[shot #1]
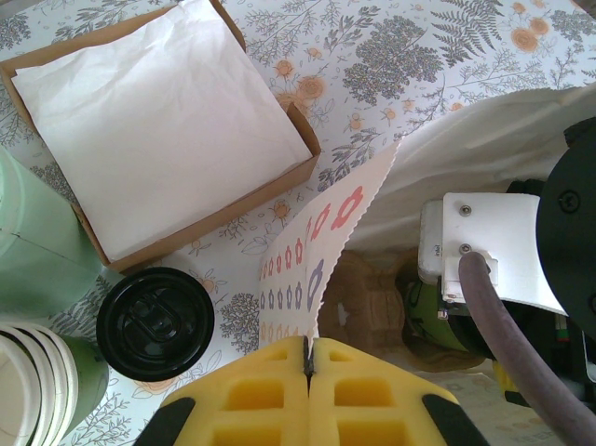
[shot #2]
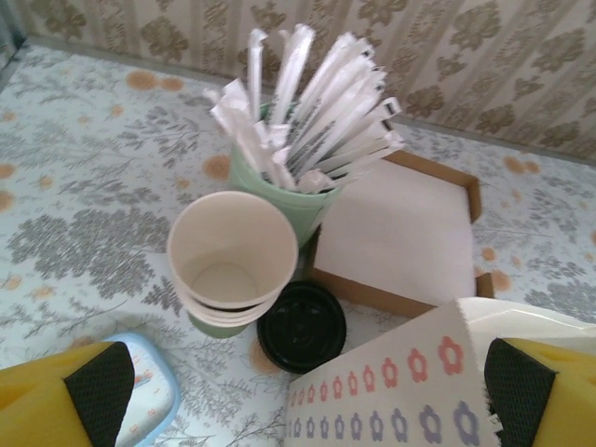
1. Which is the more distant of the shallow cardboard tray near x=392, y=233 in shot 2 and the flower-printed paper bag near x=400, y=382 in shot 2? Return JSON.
{"answer": "shallow cardboard tray"}
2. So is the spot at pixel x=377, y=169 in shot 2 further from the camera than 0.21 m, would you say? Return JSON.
{"answer": true}
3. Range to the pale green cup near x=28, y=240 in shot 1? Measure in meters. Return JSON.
{"answer_m": 0.211}
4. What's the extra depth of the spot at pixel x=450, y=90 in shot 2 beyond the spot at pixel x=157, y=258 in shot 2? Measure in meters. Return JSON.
{"answer_m": 0.203}
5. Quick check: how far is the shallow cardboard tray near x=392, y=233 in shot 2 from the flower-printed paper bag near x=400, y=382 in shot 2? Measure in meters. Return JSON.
{"answer_m": 0.278}
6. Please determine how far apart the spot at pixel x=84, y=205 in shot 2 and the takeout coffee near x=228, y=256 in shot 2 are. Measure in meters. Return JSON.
{"answer_m": 0.191}
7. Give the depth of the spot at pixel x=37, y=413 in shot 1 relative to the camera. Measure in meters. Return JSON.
{"answer_m": 0.169}
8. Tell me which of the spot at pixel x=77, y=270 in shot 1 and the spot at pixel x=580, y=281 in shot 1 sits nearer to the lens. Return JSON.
{"answer": "spot at pixel x=580, y=281 in shot 1"}
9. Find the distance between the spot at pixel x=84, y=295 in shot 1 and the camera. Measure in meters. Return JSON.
{"answer_m": 0.319}
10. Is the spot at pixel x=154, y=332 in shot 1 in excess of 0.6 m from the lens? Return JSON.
{"answer": false}
